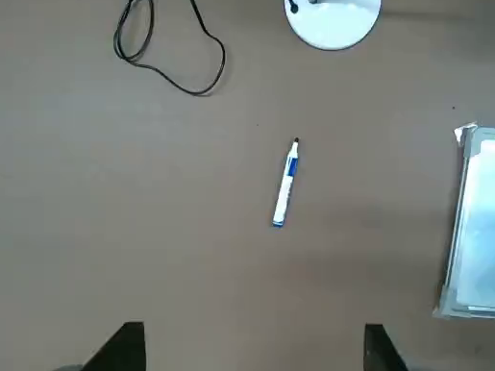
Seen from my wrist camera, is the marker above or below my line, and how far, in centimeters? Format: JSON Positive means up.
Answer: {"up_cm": 7.8}
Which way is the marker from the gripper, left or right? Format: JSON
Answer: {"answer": "right"}
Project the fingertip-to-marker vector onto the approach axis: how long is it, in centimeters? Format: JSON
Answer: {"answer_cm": 41.1}
